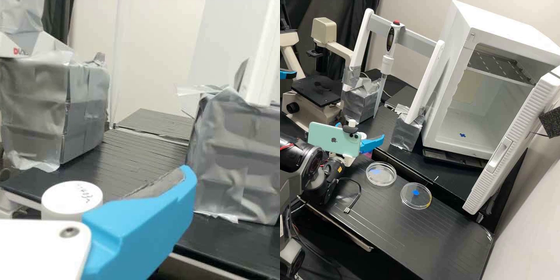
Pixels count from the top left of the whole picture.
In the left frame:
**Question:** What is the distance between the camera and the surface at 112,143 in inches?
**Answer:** In camera coordinates, the surface at 112,143 has a depth of 16.1 inches.

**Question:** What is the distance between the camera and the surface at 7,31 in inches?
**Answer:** In camera coordinates, the surface at 7,31 has a depth of 10.8 inches.

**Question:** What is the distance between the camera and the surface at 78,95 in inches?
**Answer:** In camera coordinates, the surface at 78,95 has a depth of 11.6 inches.

